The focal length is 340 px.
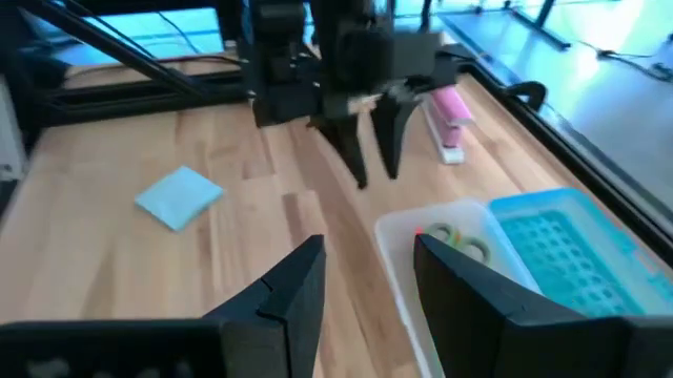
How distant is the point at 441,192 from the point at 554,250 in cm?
14.4

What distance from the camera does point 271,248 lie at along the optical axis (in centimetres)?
38.3

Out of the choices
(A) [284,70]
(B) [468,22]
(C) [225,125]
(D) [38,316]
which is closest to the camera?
(A) [284,70]

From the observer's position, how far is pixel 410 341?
0.321 metres

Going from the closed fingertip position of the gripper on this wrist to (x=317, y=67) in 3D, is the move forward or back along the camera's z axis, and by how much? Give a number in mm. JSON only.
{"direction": "forward", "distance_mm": 162}

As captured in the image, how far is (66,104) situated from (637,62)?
3467mm

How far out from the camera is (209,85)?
0.557 meters

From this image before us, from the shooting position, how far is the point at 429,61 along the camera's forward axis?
258 millimetres

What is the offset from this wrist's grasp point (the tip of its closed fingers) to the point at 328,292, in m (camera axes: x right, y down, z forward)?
(-0.025, 0.085, 0.242)

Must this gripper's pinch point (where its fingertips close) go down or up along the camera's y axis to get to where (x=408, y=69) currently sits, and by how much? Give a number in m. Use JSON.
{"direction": "up", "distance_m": 0.107}

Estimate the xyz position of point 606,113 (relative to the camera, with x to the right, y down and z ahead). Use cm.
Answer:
(165.5, -48.6, 213.4)

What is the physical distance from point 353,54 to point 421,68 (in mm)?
52

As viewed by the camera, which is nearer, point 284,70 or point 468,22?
point 284,70

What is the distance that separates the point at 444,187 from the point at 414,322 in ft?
0.632

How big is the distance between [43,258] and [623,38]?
3.823m

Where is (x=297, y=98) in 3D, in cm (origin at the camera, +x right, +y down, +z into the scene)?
(-3.5, -7.1, 26.4)

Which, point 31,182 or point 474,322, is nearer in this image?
point 474,322

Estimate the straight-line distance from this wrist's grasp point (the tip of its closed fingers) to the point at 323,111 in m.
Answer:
0.181

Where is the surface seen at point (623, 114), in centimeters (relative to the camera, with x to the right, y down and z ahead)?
(175.9, -47.9, 213.2)

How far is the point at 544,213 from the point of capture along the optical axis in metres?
0.424

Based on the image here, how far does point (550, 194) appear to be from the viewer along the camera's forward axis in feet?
1.382

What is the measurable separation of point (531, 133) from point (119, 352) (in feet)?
2.000

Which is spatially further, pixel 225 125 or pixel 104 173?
pixel 225 125

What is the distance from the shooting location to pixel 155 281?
351 millimetres

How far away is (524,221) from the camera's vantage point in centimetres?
41.7

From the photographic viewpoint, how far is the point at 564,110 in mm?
2134

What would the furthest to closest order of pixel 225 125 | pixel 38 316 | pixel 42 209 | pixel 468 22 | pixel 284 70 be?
pixel 468 22
pixel 225 125
pixel 42 209
pixel 38 316
pixel 284 70
